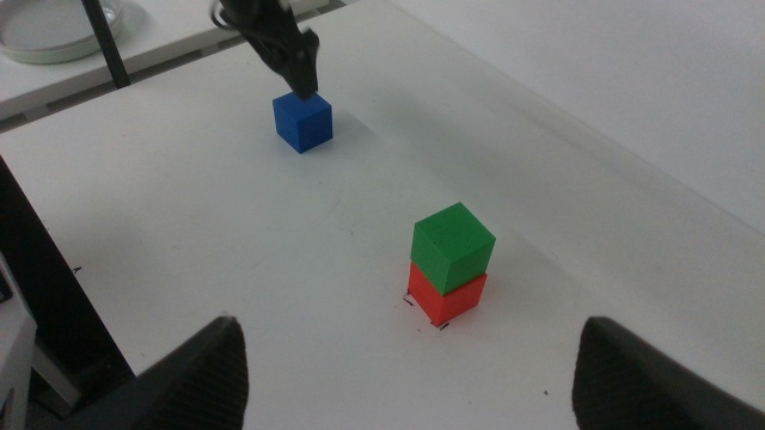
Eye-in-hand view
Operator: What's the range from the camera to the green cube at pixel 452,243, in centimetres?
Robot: about 44 centimetres
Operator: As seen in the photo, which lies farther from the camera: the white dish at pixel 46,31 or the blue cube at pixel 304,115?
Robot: the white dish
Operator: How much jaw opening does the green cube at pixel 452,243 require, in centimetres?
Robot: about 7 centimetres
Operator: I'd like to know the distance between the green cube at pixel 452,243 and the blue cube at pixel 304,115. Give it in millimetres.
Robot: about 264 millimetres
